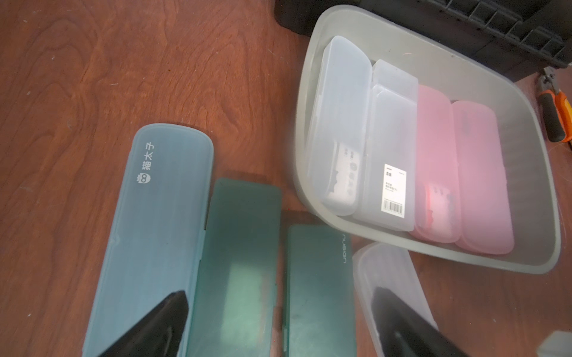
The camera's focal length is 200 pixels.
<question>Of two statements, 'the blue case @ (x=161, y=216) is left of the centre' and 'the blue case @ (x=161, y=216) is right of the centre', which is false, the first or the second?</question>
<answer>the second</answer>
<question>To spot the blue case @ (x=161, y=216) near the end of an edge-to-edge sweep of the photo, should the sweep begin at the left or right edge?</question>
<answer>right</answer>
